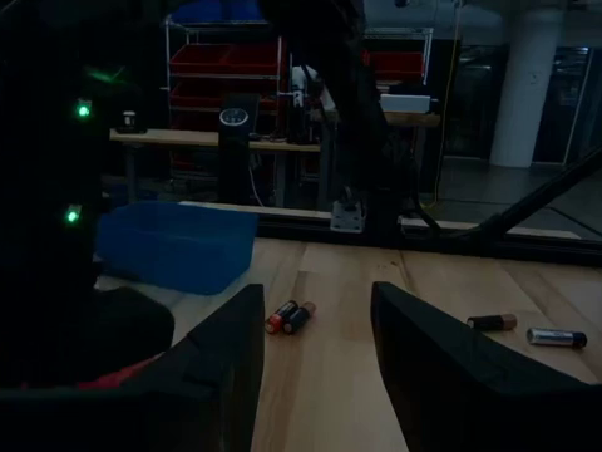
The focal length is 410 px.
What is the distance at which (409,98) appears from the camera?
250.7 centimetres

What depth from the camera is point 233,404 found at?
6.8 centimetres

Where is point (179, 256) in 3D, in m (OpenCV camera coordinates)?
(-0.136, 0.034, 0.447)

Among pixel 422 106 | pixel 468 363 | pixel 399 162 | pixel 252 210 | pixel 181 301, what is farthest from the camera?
pixel 422 106

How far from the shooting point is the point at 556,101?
176.00 inches

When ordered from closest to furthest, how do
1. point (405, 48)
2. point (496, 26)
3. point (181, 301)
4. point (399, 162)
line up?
1. point (181, 301)
2. point (399, 162)
3. point (405, 48)
4. point (496, 26)

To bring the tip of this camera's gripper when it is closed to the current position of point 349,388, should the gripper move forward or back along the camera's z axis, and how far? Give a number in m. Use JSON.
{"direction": "forward", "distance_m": 0.209}

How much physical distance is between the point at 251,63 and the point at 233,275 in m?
3.50

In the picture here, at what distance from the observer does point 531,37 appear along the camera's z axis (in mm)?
4351

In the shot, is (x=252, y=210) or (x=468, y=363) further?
(x=252, y=210)

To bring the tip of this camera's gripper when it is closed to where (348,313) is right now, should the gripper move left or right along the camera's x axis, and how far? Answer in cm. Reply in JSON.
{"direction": "right", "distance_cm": 4.4}

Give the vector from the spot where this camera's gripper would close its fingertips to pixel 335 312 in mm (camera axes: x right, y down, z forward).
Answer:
(31, 71, 324)

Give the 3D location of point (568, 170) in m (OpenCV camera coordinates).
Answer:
(0.376, -0.078, 0.585)

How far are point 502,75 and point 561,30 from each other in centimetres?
68.7

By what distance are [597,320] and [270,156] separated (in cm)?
280.5

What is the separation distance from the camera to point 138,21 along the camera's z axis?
226 millimetres

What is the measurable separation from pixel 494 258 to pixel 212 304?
42.8cm

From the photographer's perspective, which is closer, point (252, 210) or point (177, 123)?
point (252, 210)

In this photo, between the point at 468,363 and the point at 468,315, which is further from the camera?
the point at 468,315

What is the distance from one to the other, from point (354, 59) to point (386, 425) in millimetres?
346

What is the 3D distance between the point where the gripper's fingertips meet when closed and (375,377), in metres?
0.25

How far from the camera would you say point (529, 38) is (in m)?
4.36

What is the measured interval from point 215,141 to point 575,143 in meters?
4.01

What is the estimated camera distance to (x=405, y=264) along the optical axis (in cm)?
57.8

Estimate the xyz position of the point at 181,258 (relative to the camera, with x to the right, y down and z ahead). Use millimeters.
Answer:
(-134, 36, 447)

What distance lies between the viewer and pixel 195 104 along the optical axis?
364.4 cm

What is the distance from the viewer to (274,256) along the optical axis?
1.895 ft
